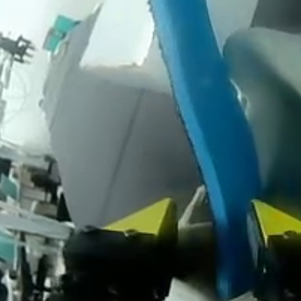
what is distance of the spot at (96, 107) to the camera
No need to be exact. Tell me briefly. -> Approximately 827 mm.
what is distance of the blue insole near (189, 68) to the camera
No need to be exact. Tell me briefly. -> Approximately 99 mm.
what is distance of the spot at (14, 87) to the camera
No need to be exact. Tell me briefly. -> Approximately 4013 mm.
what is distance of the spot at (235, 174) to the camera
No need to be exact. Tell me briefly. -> Approximately 108 mm.
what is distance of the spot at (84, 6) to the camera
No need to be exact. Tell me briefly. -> Approximately 4315 mm.
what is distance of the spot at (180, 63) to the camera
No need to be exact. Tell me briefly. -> Approximately 98 mm.
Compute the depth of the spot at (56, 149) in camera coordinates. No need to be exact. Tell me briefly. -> The camera is 1342 mm from the spot at (56, 149).
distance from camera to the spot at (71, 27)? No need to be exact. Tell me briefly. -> That's 2700 mm.
